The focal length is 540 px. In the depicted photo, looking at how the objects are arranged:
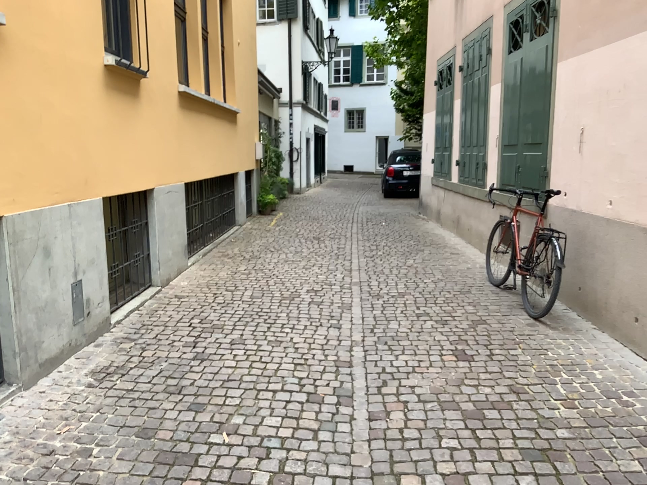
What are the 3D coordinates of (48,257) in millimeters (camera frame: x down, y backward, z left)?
(94, -3410, 1697)

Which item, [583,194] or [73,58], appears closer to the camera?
[73,58]

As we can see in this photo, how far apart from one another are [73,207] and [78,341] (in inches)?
36.7

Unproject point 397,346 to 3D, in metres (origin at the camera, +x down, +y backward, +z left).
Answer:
(0.77, -4.03, -0.59)

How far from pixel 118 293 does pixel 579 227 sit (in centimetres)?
390

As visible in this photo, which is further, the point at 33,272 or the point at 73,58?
the point at 73,58

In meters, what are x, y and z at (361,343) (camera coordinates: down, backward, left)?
(0.76, -4.09, -0.33)

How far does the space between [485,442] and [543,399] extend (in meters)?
0.63

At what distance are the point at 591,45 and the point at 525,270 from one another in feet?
6.14

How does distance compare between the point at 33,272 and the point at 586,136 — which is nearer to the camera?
the point at 33,272

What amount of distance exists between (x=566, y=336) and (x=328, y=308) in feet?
6.48

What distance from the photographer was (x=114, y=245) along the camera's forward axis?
175 inches

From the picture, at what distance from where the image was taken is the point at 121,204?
470 cm

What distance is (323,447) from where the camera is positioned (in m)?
2.69

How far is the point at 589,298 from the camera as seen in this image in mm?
4398

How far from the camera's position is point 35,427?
2785 mm

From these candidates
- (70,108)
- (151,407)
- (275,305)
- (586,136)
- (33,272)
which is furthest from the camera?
(275,305)

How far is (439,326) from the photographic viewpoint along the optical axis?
4.46 meters

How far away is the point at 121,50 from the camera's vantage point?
4375mm

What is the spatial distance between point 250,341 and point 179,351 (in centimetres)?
53

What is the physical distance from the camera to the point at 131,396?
3.15 metres

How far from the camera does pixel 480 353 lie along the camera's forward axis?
12.6 feet

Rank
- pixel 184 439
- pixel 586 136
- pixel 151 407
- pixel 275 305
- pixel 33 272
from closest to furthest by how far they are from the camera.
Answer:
pixel 184 439
pixel 151 407
pixel 33 272
pixel 586 136
pixel 275 305
